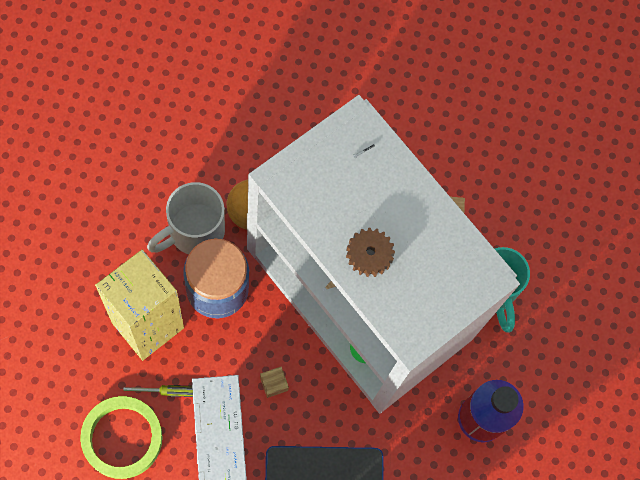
Given 3 m, is the cube at (274, 382) nearer the camera than that? Write 1 for yes and 0 for no.
1
Estimate the camera's range to the jar at (216, 278). Give it in meters.
1.51 m
depth of the mug at (191, 218)
Give it in meters.
1.64 m
What's the depth of the box at (141, 304) in this frame? Give it in meters.
1.40 m
Kindly provide the distance between the box at (141, 304) and the jar at (216, 278). Give it in meters.
0.14 m
How far is pixel (438, 210) from me, looking through this camera? Give it in meters.
1.36 m
Tell which is farther away: pixel (630, 439) or pixel (405, 308).
Pixel (630, 439)
Could you estimate how far pixel (474, 277) is from the camera? Give it in meters.
1.34 m
